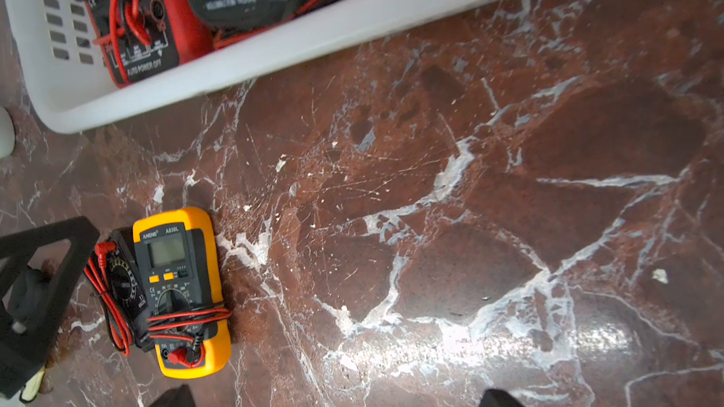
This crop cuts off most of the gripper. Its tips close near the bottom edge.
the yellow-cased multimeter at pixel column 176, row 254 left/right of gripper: Left.
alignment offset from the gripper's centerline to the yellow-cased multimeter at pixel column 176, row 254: Left 143 millimetres, down 59 millimetres.
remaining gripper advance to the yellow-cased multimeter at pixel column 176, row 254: 175 millimetres.
